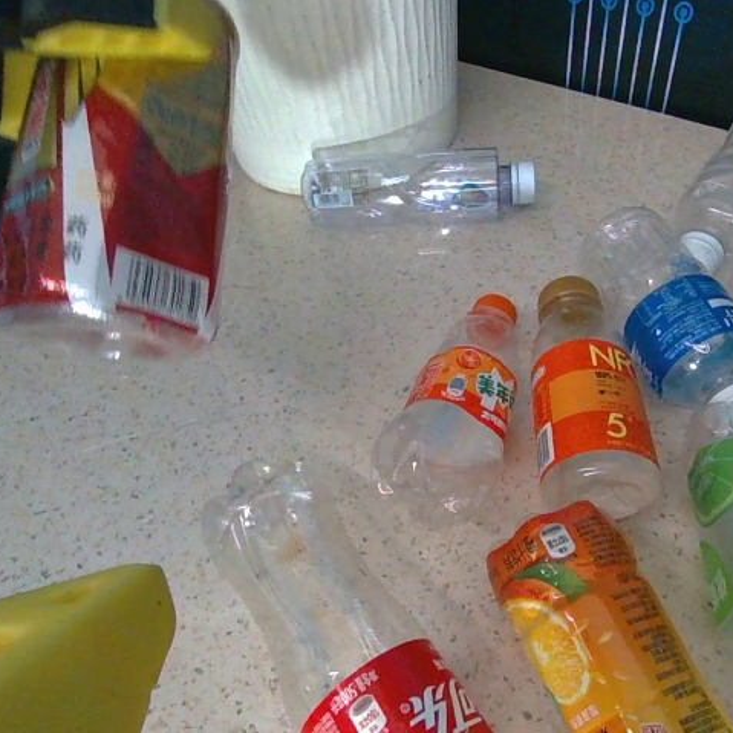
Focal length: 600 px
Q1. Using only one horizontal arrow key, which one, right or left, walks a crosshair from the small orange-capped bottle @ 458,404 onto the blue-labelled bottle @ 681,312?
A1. right

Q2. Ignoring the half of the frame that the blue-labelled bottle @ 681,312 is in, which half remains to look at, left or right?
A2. left

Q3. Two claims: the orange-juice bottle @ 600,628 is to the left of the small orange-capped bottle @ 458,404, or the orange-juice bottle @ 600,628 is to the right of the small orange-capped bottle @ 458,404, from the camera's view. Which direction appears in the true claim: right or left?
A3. right

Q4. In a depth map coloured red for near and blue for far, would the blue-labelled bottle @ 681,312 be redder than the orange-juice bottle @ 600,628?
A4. no

